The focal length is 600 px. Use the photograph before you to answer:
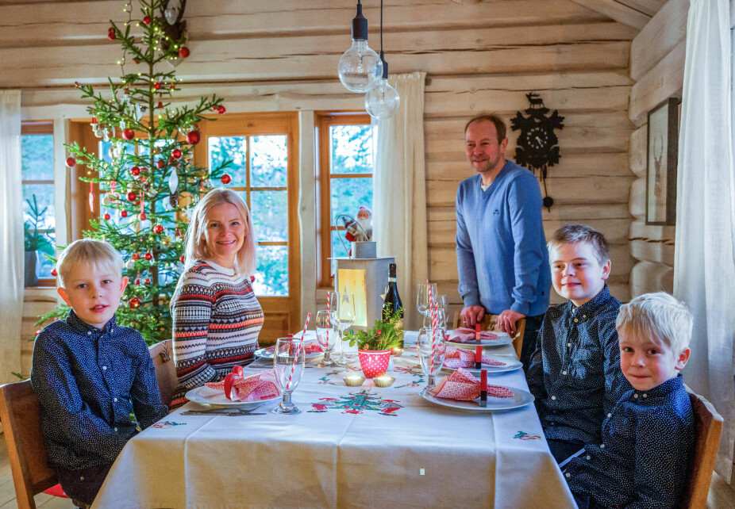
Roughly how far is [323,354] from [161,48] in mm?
3112

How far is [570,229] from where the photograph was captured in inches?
80.7

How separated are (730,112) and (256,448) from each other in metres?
2.54

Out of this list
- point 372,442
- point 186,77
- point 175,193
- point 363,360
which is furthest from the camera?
point 186,77

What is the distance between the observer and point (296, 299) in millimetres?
4812

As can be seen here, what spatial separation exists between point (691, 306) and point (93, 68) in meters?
4.49

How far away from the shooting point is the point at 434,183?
14.7 feet

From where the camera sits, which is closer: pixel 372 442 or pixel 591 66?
pixel 372 442

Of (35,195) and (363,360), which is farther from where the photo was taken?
(35,195)

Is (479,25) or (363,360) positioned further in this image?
(479,25)

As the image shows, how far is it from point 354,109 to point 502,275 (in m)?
1.96

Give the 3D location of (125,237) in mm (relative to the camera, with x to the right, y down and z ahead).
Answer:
(-1566, -110, 3873)

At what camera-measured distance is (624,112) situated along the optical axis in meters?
4.25

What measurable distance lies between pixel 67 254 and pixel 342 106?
3.03m

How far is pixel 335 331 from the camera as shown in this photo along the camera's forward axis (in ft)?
7.61

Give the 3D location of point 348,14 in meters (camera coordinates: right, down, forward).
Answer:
(-0.15, -1.79, 4.48)

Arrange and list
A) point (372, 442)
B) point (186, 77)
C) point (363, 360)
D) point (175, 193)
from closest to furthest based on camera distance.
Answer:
point (372, 442)
point (363, 360)
point (175, 193)
point (186, 77)

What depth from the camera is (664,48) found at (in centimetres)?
349

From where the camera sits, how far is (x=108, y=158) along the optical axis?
16.5 ft

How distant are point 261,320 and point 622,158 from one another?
3058 millimetres

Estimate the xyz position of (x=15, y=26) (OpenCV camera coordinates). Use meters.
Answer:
(-2.83, -1.83, 4.81)

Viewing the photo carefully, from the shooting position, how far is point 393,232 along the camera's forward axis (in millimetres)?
4418

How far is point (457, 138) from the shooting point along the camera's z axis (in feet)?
14.5
